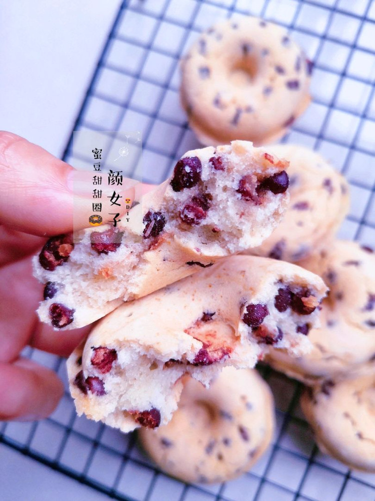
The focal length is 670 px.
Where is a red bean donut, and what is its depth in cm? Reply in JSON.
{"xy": [244, 82], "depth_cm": 35.3}
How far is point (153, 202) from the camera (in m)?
0.247
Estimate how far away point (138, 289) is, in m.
0.253
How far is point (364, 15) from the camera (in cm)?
37.7
